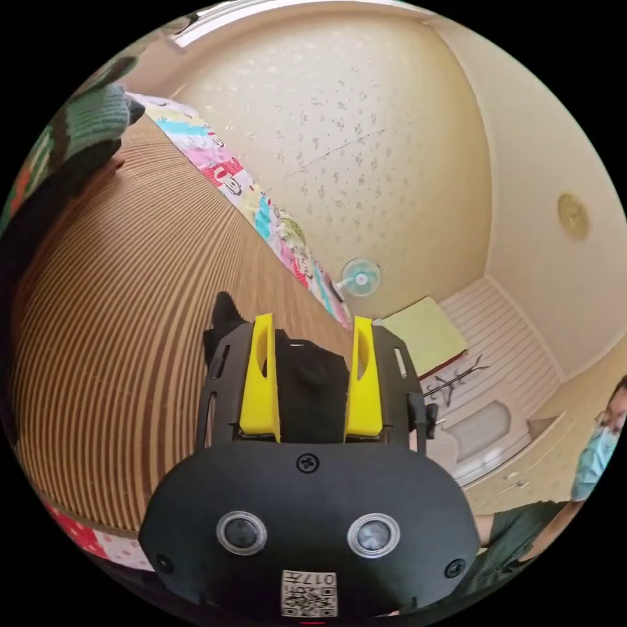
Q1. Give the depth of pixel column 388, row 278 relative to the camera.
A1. 256.9 cm or so.

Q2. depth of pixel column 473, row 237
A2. It's roughly 213.8 cm from the lens.

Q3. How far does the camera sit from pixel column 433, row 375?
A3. Around 253.9 cm.

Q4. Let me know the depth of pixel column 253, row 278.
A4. It's about 57.7 cm away.

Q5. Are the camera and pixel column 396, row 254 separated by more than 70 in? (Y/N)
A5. Y.

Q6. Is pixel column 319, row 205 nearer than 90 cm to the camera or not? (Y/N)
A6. N.

